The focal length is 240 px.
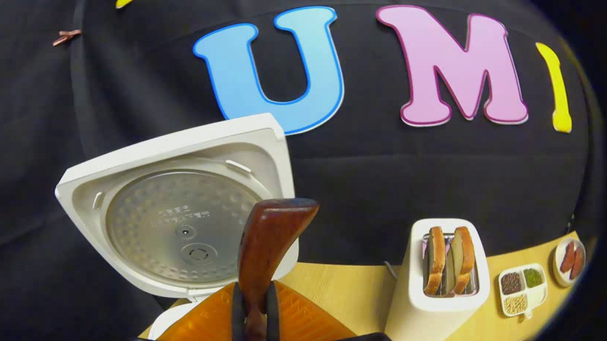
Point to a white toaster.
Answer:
(439, 281)

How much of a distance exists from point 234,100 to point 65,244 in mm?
874

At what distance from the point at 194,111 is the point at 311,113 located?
28.8cm

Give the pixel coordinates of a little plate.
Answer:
[570, 259]

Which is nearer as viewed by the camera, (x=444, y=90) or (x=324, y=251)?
(x=444, y=90)

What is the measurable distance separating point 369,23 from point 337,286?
64.1 cm

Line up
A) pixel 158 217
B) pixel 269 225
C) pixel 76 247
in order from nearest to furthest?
1. pixel 269 225
2. pixel 158 217
3. pixel 76 247

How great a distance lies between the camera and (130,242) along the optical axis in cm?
19.4

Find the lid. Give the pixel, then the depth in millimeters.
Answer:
(178, 216), 201 millimeters

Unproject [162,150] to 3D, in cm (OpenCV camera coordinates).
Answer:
(-11.0, -1.9, 16.3)

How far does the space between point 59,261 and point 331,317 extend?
98.7 cm

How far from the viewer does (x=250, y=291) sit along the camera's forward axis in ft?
0.353

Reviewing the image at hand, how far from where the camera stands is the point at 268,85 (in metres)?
0.498

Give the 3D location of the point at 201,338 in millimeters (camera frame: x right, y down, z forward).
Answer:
(-35, 75, 64)

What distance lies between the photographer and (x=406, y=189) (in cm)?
52.5

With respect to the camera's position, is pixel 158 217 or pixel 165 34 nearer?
pixel 158 217

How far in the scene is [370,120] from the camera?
0.491 meters

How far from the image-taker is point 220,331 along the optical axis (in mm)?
72

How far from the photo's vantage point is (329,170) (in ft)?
1.803

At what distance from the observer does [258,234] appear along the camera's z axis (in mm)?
97

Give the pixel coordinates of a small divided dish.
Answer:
[521, 288]
